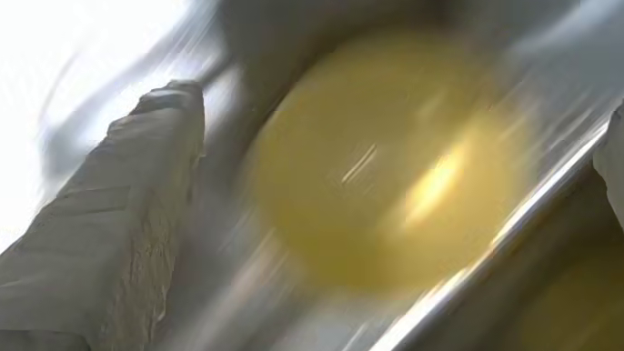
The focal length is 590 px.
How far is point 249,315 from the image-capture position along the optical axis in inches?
12.17

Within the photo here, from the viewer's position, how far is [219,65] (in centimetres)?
26.3

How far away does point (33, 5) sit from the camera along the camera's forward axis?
24.3 cm

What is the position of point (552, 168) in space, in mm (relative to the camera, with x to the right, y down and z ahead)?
(128, -4, 303)

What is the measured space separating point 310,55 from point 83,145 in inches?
4.30

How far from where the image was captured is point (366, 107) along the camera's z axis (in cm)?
27.3

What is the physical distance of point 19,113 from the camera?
0.256m

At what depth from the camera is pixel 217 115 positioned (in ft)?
0.890

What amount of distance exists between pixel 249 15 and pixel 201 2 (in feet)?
0.070

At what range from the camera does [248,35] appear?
0.261m

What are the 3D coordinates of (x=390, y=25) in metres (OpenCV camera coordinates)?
(0.037, -0.070, 0.269)

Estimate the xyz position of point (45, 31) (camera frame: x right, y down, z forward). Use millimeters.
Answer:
(-110, -60, 247)

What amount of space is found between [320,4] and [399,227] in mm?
111

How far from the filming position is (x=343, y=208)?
0.919ft

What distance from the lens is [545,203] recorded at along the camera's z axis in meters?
0.309

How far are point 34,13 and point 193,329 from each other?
16.7 centimetres

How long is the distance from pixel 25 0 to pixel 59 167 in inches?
2.88

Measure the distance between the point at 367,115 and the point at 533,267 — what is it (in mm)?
134
